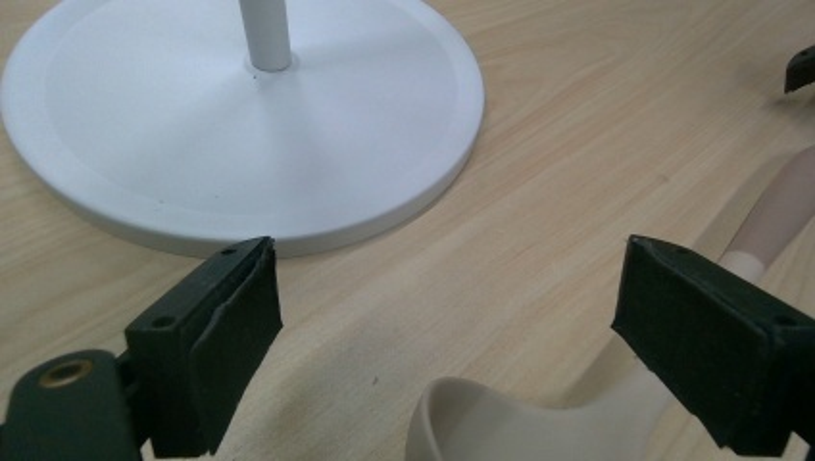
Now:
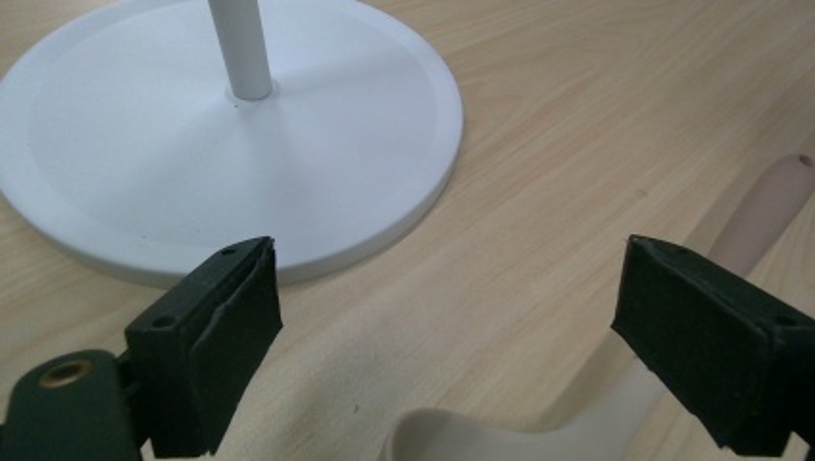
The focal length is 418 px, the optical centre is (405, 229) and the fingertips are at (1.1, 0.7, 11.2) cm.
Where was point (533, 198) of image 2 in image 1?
[553, 179]
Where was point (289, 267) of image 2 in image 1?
[307, 237]
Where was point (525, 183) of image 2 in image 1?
[546, 164]
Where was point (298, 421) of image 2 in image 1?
[317, 391]
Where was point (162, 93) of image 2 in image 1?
[180, 61]
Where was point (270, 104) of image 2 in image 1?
[288, 76]
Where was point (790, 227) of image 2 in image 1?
out of view
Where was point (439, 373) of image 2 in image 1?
[460, 347]
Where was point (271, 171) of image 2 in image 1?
[290, 143]
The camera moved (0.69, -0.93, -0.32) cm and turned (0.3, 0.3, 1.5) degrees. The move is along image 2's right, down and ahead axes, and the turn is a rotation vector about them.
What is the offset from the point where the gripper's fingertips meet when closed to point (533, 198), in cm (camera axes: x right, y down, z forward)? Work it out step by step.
In image 1: (553, 179)
Lens distortion: small
Corrected for the turn = (553, 179) rotated by (-0.3, -0.3, -1.5) degrees = (549, 177)
Parallax in y = 177 - 198 = -21 px
Pixels from centre = 177 - 229 = -52 px
Depth = (focal length * move down - pixels from centre * move ahead) / parallax = (418 * (-0.93) - (-52) * (-0.32)) / (-21) = (-388.74 - 16.64) / (-21) = -405.38 / (-21) = 19.3 cm
Right of the camera = (x - centre x) * depth / focal length = (533 - 405) * 19.3 / 418 = 5.9 cm
Down from the camera = (y - centre y) * depth / focal length = (198 - 229) * 19.3 / 418 = -1.4 cm
From the fingertips = (right, down, depth) - fingertips = (5.9, -1.4, 19.3) - (1.1, 0.7, 11.2) = (4.8, -2.1, 8.1) cm
Would the fingertips close on that exact spot? no
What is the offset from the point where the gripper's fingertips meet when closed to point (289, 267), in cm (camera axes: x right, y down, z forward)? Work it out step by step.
In image 1: (307, 237)
Lens distortion: small
Corrected for the turn = (307, 237) rotated by (-0.3, -0.3, -1.5) degrees = (305, 242)
Parallax in y = 242 - 267 = -25 px
Pixels from centre = 242 - 229 = 13 px
Depth = (focal length * move down - pixels from centre * move ahead) / parallax = (418 * (-0.93) - 13 * (-0.32)) / (-25) = (-388.74 - (-4.16)) / (-25) = -384.58 / (-25) = 15.4 cm
Right of the camera = (x - centre x) * depth / focal length = (289 - 405) * 15.4 / 418 = -4.3 cm
Down from the camera = (y - centre y) * depth / focal length = (267 - 229) * 15.4 / 418 = 1.4 cm
From the fingertips = (right, down, depth) - fingertips = (-4.3, 1.4, 15.4) - (1.1, 0.7, 11.2) = (-5.4, 0.7, 4.2) cm
Would the fingertips close on that exact spot? no
